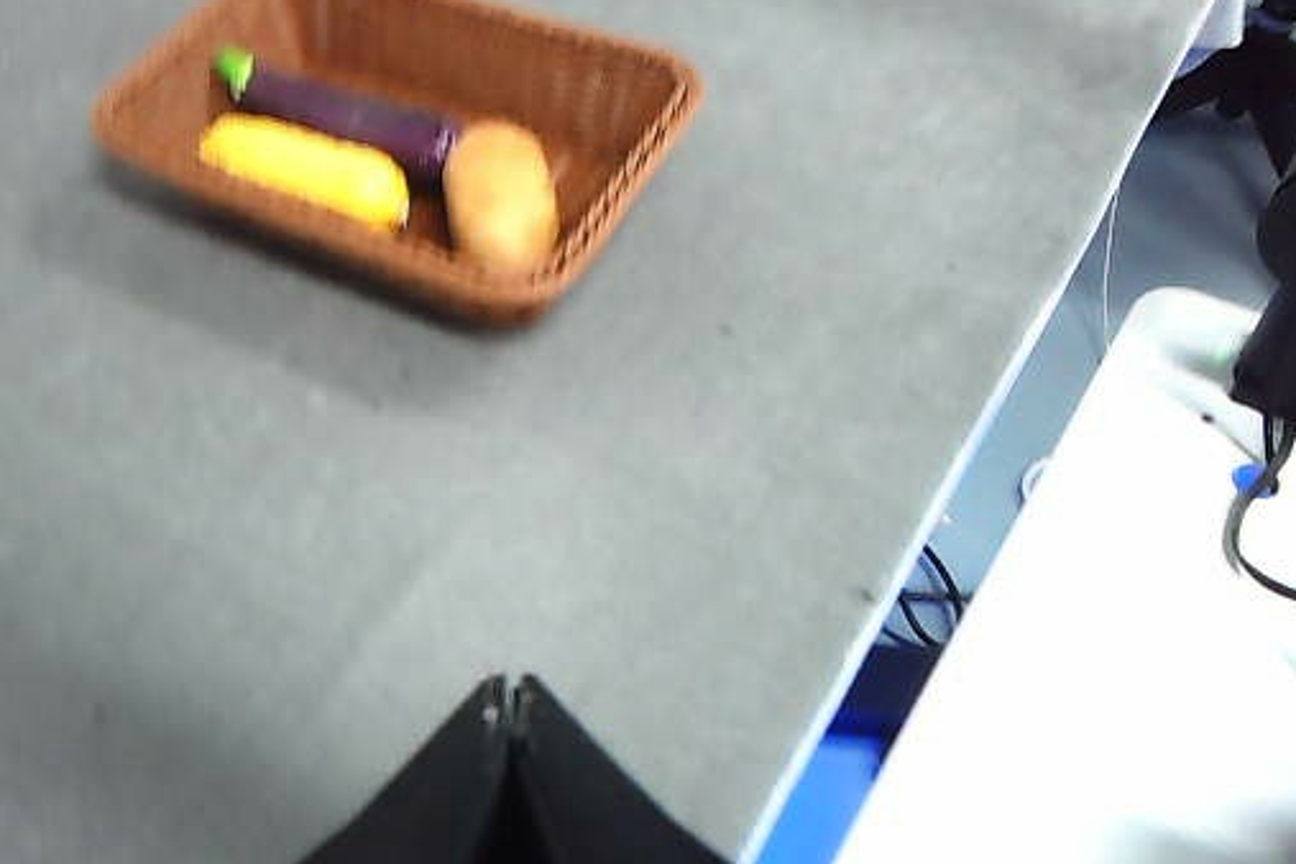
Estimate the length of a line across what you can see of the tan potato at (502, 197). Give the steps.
Actual size ≈ 5.5 cm
Opposite edges: (449, 207), (552, 188)
Size in the image = √((552 − 449)² + (207 − 188)²) = 105 px
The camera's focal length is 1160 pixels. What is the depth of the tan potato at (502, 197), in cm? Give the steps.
Depth = focal length × actual size ÷ size in the image = 1160 × 5.5 ÷ 105 = 60.8 cm
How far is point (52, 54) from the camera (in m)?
0.748
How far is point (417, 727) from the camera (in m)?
0.476
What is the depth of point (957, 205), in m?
0.622
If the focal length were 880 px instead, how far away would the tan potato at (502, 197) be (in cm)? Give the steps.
Depth = focal length × actual size ÷ size in the image = 880 × 5.5 ÷ 105 = 46.1 cm
